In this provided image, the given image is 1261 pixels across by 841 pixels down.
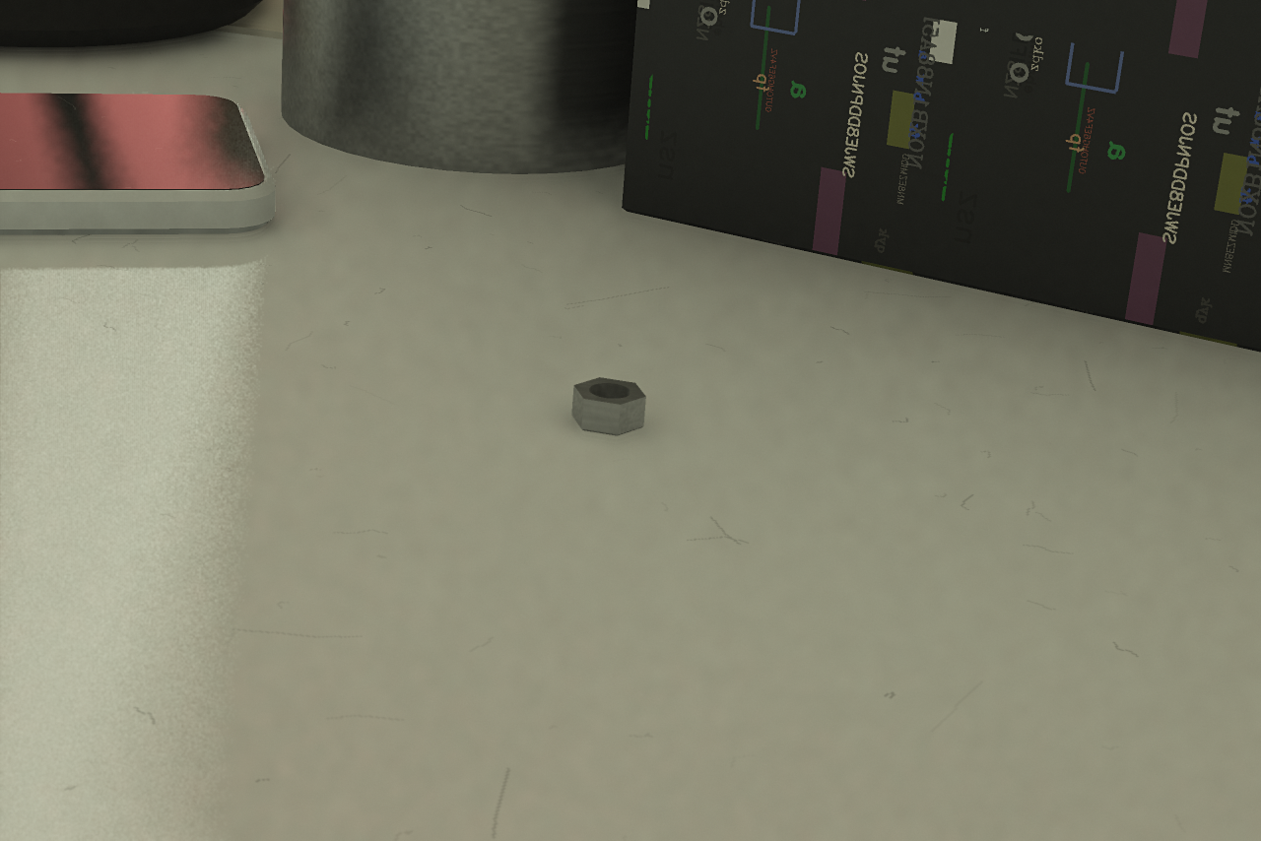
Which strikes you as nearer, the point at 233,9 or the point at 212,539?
the point at 212,539

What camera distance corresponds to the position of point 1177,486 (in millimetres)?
343

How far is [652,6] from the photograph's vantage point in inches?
17.09

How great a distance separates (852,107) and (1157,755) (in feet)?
0.597

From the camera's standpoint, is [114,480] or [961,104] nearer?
[114,480]

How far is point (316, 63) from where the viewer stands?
0.474 meters

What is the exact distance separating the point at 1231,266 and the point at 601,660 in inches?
6.65

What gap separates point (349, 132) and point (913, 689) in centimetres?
23.2

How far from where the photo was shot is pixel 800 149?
1.408 ft

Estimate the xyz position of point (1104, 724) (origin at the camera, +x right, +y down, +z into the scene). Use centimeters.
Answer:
(5.6, 3.6, 27.4)

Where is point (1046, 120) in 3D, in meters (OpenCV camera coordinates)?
(0.072, -0.052, 0.406)

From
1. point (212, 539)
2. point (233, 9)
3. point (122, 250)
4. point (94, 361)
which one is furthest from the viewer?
point (233, 9)

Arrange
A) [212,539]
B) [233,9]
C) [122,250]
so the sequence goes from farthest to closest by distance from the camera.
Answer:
1. [233,9]
2. [122,250]
3. [212,539]

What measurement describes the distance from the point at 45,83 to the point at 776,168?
0.173 m

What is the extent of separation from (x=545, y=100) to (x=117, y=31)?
0.122 meters

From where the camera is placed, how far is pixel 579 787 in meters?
0.252

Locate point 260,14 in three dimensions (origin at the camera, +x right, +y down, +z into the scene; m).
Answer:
(-0.091, -0.100, 0.577)

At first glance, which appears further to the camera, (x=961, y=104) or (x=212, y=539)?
(x=961, y=104)

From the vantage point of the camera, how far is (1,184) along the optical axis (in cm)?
40.9

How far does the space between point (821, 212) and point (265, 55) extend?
17.2 centimetres

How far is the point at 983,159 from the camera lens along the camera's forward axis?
41.3 cm

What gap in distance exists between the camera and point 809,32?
42.1cm

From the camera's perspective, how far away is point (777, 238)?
1.433 ft
